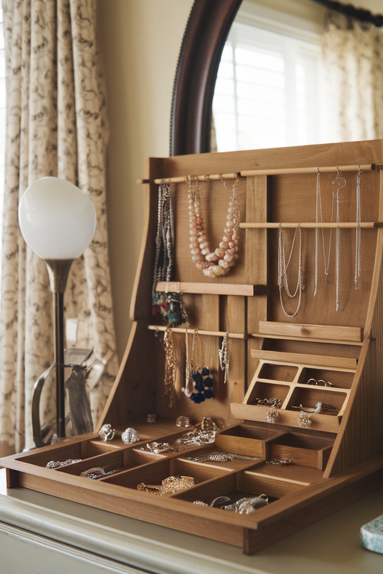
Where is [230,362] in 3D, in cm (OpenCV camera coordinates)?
(8, 16, 140)

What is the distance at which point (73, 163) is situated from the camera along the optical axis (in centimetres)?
192

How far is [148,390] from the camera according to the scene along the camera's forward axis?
150 centimetres

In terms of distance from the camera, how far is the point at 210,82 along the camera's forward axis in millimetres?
1635

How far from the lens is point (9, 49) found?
2.08 m

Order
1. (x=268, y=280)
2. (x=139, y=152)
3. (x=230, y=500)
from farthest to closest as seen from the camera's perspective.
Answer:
(x=139, y=152) → (x=268, y=280) → (x=230, y=500)

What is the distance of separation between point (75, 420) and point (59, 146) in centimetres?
82

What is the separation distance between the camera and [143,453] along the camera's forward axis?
1242 mm

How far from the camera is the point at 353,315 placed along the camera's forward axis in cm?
125

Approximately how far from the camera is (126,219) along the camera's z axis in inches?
75.8

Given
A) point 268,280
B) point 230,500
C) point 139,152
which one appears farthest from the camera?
point 139,152

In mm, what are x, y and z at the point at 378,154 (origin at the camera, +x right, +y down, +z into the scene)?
(335, -238, 1206)

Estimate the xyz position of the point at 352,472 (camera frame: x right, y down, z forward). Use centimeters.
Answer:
(26, 31, 110)

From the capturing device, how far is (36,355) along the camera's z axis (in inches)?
77.2

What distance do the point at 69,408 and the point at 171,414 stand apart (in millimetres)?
231

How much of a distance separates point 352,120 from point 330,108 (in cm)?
6

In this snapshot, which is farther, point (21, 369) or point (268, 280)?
point (21, 369)

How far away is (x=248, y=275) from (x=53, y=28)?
3.41 feet

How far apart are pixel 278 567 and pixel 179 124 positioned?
114cm

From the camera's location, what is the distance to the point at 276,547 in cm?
93

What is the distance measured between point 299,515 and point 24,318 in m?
1.29

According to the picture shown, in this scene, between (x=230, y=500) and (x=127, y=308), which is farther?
(x=127, y=308)

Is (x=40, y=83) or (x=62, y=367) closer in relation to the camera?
(x=62, y=367)
